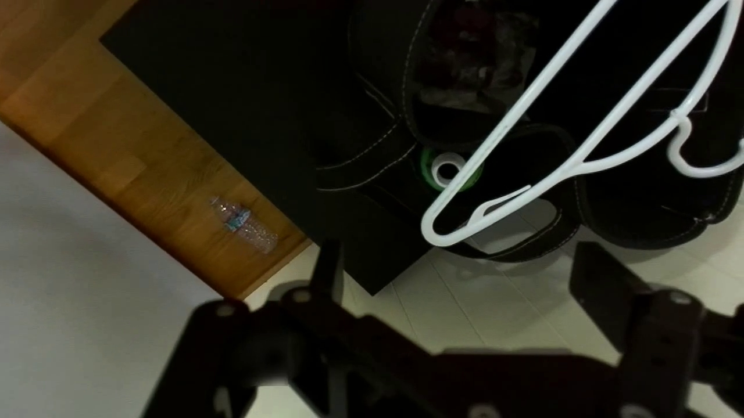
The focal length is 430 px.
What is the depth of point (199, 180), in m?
1.069
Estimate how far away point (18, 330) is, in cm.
63.5
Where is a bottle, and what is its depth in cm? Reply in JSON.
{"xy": [233, 213], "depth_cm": 111.3}
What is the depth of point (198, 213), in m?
1.099
